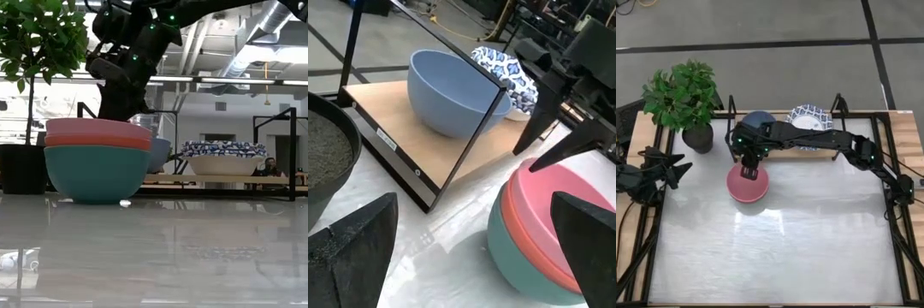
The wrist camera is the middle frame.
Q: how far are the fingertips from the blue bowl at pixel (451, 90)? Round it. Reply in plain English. Measured at the fingertips, my distance to the blue bowl at pixel (451, 90) is 23 centimeters.
